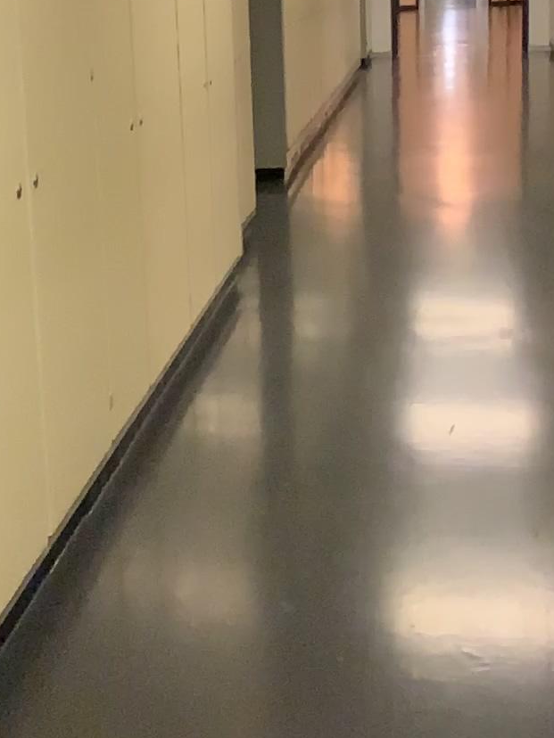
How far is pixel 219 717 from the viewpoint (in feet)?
9.05

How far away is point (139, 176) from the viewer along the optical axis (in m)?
4.22

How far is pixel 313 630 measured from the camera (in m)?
3.09

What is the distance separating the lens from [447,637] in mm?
3045

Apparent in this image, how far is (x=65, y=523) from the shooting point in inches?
141

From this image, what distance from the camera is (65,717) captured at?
2.77m

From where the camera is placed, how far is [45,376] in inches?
126

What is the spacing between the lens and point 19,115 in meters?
2.95

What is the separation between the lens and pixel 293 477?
3934 mm
